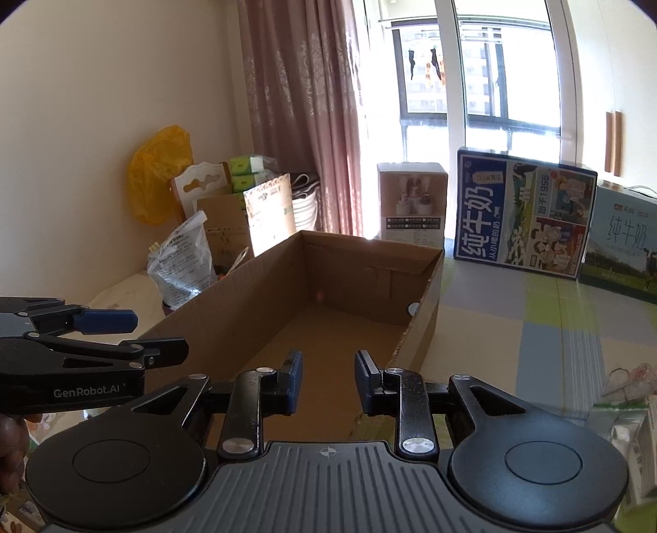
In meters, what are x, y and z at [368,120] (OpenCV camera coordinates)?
(0.211, -0.860, 1.447)

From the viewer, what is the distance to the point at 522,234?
1.630 feet

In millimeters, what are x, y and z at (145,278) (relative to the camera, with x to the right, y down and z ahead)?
(-905, -26, 1325)

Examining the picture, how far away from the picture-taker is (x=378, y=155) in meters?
1.591

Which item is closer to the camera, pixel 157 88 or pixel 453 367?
pixel 453 367

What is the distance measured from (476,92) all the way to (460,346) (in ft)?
9.884

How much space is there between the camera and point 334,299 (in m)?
0.470

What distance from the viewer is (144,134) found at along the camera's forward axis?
4.152 feet

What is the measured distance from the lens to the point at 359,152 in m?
1.456

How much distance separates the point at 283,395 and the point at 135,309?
1259 millimetres

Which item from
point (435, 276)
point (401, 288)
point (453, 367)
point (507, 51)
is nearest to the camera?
point (435, 276)

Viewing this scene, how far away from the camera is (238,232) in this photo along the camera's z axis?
1.113 m

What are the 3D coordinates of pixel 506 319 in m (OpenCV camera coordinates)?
(0.275, 0.056, 0.417)

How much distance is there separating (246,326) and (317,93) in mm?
1426

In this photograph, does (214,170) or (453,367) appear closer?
(453,367)

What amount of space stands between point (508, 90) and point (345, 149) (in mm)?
2065

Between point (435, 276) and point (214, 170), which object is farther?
point (214, 170)

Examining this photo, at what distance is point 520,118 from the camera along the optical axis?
2159 mm

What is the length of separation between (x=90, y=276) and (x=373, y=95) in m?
1.748

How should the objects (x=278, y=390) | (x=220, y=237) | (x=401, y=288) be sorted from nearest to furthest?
(x=278, y=390) < (x=401, y=288) < (x=220, y=237)

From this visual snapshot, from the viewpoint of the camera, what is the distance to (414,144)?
2.766 m

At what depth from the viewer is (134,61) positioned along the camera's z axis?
1.047m

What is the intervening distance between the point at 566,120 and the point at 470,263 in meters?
1.293
